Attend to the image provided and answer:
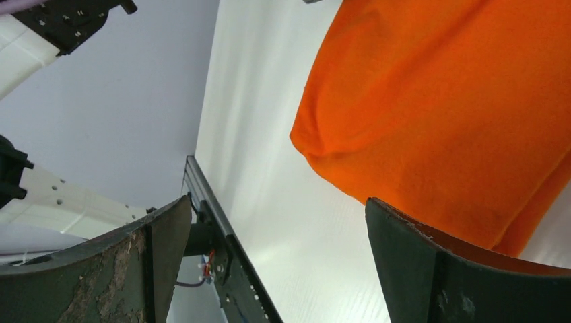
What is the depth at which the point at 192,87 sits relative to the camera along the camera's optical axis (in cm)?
75.1

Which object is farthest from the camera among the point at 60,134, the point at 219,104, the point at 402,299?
the point at 60,134

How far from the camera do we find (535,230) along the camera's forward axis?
0.15 m

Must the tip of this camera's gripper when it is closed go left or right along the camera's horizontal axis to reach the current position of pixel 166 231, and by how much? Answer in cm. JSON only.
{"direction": "left", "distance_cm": 4.3}

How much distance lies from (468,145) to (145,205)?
844mm

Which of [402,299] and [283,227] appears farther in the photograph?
[283,227]

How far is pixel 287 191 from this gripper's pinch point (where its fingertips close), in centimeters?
21.6

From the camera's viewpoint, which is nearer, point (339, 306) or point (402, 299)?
point (402, 299)

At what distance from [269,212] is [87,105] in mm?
541

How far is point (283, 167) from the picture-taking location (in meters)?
0.38

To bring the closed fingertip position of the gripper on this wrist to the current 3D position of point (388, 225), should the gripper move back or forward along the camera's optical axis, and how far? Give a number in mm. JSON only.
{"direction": "back", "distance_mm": 32}

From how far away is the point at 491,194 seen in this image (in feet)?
0.50

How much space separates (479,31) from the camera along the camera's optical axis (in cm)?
16.2

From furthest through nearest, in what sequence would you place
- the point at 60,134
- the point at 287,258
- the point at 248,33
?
the point at 60,134, the point at 248,33, the point at 287,258

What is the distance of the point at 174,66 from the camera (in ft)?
2.33

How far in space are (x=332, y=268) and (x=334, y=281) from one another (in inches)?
0.50

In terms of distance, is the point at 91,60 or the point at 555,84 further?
the point at 91,60

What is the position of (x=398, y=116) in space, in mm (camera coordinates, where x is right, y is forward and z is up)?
(81, 208, 34)

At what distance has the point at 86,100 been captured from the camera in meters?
0.66

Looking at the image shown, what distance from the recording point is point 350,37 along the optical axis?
0.820 feet

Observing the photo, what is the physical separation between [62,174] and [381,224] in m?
0.81

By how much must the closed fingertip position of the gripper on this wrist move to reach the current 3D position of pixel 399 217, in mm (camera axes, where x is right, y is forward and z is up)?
(48, -36, -1)

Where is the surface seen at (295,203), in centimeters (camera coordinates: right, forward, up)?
(1.2, 34.8, -4.8)

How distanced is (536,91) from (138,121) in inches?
30.31

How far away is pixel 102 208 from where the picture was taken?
42.4 centimetres

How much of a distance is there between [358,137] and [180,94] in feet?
2.05

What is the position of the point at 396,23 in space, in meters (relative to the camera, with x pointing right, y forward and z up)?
(0.083, 0.215, 0.104)
